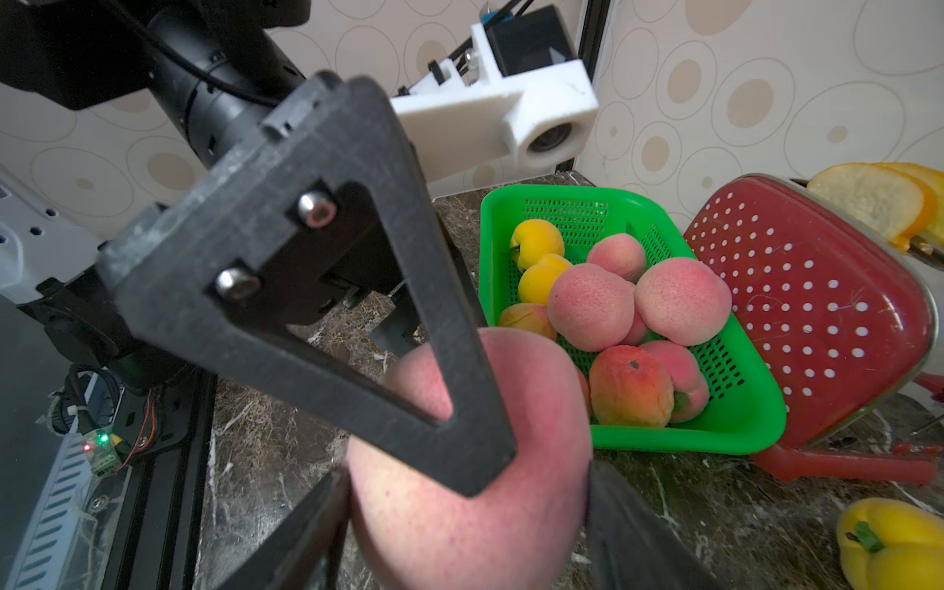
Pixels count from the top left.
### Assuming camera axes x right, y down, z forward, what's the position vector of the pink peach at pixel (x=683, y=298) with respect to the gripper fingertips, in centimetres?
19.8, -4.6, 21.3

